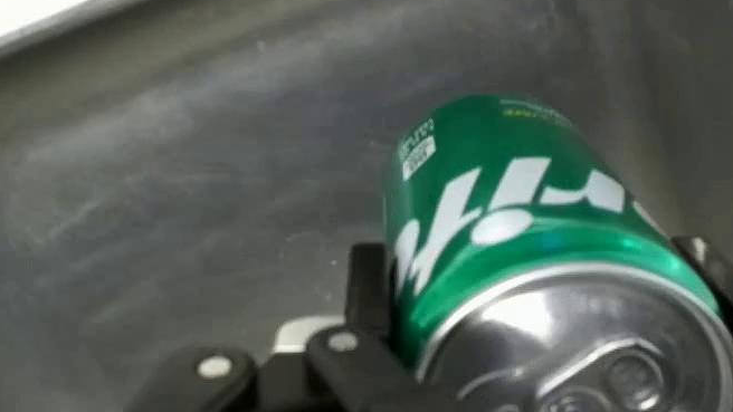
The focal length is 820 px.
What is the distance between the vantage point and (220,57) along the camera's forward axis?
0.369 meters

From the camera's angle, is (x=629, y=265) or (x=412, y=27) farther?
(x=412, y=27)

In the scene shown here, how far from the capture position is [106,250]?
0.402 m

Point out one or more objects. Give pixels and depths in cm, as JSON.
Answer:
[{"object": "can", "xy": [506, 197], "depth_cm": 14.8}]

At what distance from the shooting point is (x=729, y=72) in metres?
0.282

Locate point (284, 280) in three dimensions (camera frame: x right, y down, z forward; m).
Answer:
(-0.042, 0.038, 0.415)

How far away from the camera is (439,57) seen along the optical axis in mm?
375

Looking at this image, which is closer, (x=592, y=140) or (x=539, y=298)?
(x=539, y=298)

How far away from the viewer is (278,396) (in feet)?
0.384

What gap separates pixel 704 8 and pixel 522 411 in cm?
20.0

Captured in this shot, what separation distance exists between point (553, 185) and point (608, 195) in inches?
0.40

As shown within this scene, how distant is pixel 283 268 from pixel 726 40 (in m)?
0.232

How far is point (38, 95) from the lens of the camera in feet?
1.205

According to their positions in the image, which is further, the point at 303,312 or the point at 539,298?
the point at 303,312

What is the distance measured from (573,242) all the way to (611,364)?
0.021 meters

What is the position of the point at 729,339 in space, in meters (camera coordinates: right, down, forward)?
(0.059, 0.022, 0.132)

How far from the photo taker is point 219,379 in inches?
4.51

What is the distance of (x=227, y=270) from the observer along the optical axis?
411 mm
